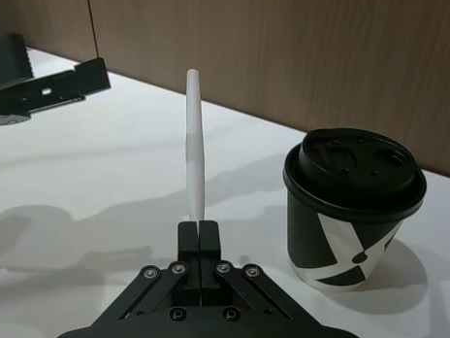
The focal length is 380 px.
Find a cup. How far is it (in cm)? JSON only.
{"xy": [355, 183], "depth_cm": 23.7}
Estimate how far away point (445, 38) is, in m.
0.342
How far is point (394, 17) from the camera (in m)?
0.360
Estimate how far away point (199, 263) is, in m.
0.159
